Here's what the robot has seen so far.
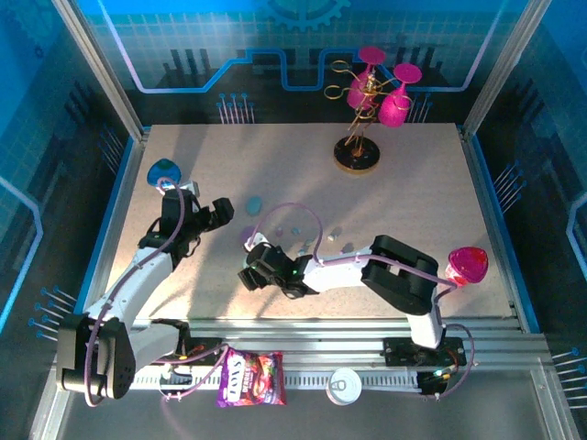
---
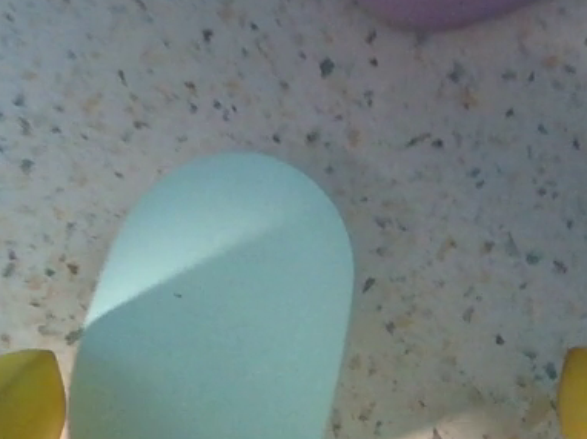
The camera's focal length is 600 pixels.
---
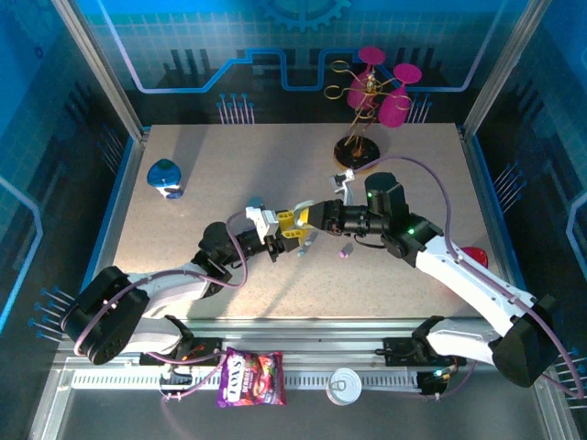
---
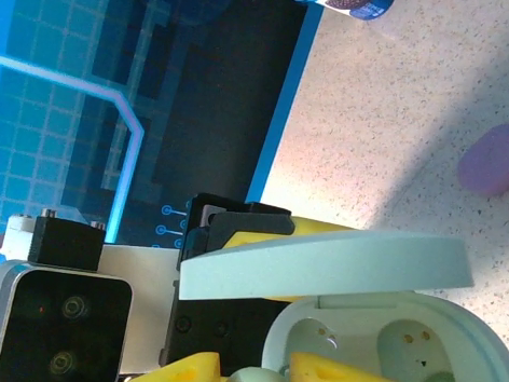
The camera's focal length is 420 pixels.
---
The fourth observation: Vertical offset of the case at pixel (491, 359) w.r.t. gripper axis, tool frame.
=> up 16 mm
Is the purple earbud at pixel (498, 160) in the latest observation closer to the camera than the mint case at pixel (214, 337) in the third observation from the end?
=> no
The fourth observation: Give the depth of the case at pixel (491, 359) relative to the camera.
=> roughly 76 mm
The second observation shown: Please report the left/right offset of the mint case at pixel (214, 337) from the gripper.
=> left 14 mm
